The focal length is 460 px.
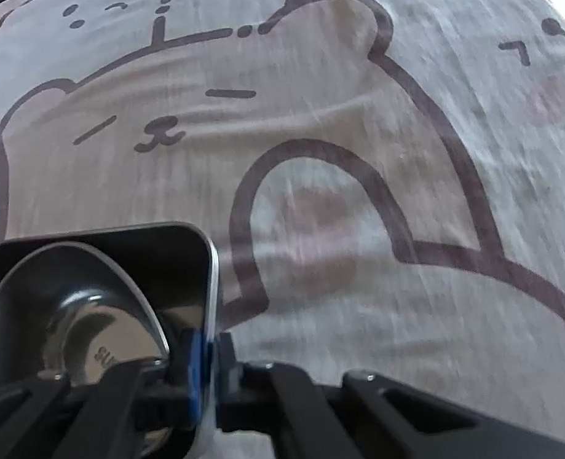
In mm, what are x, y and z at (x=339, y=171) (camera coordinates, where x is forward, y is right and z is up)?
(249, 32, 31)

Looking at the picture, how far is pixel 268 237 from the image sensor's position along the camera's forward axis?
0.24 metres

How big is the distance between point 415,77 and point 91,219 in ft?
0.73

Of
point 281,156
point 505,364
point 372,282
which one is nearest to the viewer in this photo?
point 505,364

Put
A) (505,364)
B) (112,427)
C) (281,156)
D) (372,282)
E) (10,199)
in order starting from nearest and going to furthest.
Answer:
1. (112,427)
2. (505,364)
3. (372,282)
4. (281,156)
5. (10,199)

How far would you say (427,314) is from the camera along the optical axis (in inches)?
8.05

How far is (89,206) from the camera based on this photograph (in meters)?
0.28

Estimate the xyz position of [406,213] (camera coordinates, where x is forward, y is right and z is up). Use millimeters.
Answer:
(230, 64, 8)

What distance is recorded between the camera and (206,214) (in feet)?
0.83

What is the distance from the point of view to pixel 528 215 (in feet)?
0.71

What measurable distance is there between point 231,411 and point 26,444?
0.04 meters

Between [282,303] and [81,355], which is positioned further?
[282,303]

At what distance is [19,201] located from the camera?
29.1 centimetres

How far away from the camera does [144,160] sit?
0.931 feet

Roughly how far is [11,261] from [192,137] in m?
0.14

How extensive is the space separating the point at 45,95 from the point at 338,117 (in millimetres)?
253

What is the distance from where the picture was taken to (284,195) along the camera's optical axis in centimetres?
24.9

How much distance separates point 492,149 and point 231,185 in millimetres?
152

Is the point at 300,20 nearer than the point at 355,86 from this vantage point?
No

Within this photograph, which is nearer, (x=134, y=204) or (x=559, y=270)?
(x=559, y=270)

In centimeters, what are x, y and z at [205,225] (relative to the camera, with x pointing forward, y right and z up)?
(25.0, -4.2, 0.2)

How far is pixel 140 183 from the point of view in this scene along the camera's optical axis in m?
0.27

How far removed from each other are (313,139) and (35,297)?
173 mm
